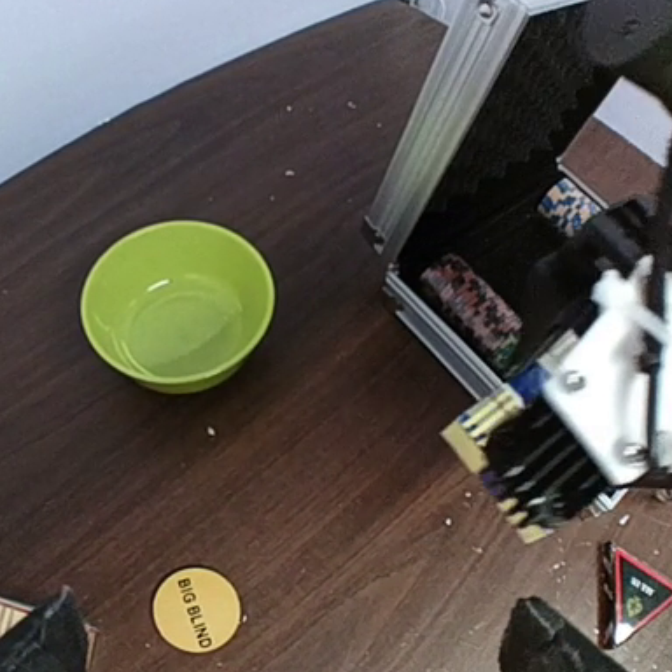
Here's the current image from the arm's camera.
Is the button beyond where the jaws end up after a 0.1 meters advance along their pointing direction?
Yes

How far is the button displaced sideways from the gripper fingers? Use a full sentence.
Measured sideways from the fingers, the position of the button is 0.054 meters left.

